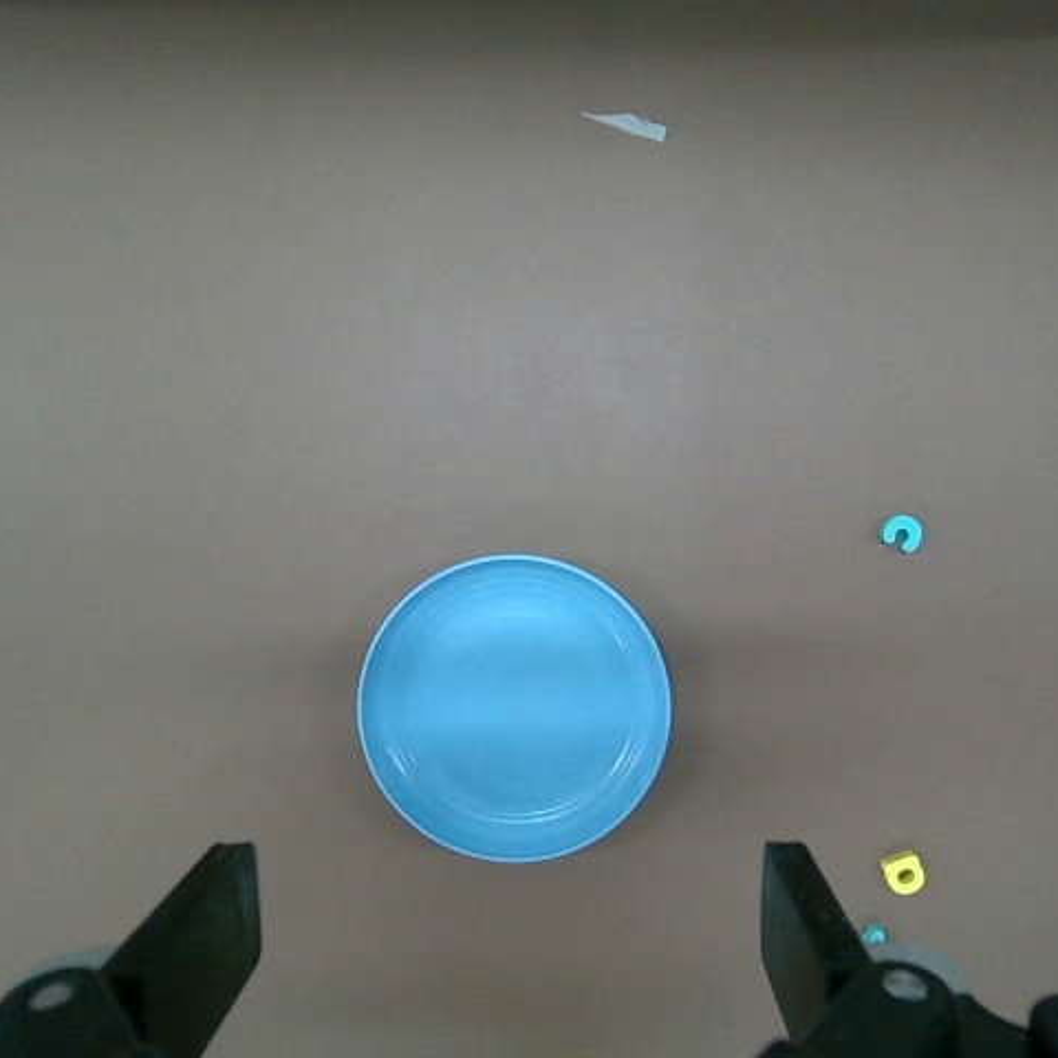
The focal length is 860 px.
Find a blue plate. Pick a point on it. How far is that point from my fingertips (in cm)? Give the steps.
Where the fingertips would meet: pixel (513, 861), depth ~ 16.4 cm
Blue plate: pixel (512, 684), depth ~ 55.6 cm
Ahead = object depth - fingertip depth = 55.6 - 16.4 = 39.2 cm
Right of the fingertips ~ -2.5 cm
Down from the fingertips ~ 3.3 cm
Straight-line distance = sqrt(ahead**2 + right**2 + down**2) = sqrt(39.2**2 + (-2.5)**2 + 3.3**2) = 39.4 cm
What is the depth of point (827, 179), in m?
0.540
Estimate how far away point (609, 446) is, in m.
0.552
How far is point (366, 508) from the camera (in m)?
0.554
